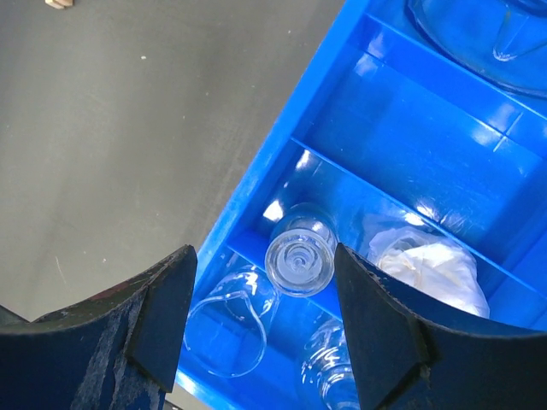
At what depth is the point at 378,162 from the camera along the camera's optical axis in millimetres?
256

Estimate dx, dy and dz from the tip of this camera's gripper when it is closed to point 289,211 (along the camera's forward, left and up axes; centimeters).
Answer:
(12.2, -1.6, 1.7)

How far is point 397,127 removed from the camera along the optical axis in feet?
0.821

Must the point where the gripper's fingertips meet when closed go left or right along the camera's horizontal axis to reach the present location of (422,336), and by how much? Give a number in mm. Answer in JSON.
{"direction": "right", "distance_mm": 33}

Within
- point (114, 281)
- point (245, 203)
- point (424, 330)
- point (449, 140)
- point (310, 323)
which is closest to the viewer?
point (424, 330)

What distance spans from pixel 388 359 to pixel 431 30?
0.792 ft

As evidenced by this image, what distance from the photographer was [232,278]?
270mm

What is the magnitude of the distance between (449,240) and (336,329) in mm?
103

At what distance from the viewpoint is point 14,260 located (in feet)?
1.079

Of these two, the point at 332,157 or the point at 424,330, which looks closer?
the point at 424,330

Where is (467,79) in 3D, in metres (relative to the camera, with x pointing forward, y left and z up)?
(0.194, -0.114, 0.075)

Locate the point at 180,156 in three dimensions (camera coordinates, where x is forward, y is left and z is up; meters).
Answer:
(0.285, 0.079, 0.044)

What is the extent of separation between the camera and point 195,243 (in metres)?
0.295

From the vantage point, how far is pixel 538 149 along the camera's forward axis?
0.752 ft

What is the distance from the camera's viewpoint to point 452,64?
189 millimetres

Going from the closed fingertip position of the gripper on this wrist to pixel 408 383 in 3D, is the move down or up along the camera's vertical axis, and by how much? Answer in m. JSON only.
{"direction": "down", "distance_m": 0.018}

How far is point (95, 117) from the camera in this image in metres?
0.293

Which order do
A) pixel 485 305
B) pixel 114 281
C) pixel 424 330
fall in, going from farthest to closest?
pixel 114 281
pixel 485 305
pixel 424 330

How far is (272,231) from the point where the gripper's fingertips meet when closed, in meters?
0.122

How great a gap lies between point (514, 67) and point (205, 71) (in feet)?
0.748

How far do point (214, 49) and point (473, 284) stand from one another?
0.853 ft

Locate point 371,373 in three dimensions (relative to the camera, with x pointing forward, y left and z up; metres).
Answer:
(0.098, -0.029, -0.049)

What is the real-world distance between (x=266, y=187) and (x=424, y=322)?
6.48 inches

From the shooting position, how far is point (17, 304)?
336mm

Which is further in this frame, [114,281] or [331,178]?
[114,281]

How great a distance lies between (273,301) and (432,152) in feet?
0.571

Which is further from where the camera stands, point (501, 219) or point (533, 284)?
point (501, 219)
